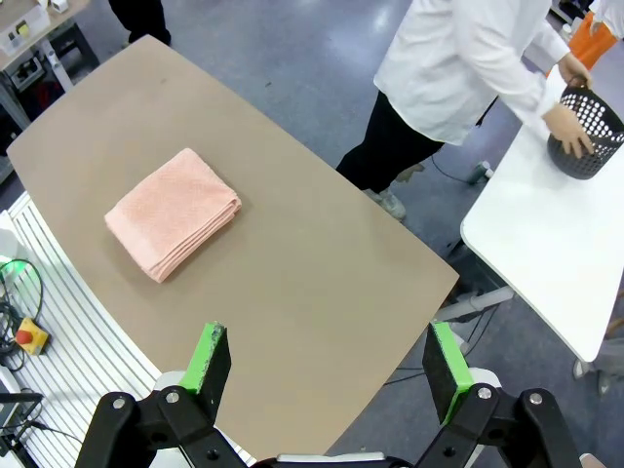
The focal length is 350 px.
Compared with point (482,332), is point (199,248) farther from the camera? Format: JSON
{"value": false}
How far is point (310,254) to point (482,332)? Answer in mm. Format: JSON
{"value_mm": 1326}
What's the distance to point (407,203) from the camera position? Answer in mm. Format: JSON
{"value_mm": 1849}
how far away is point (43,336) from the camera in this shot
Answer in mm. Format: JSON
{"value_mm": 708}
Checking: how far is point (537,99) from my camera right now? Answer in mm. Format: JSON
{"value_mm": 641}
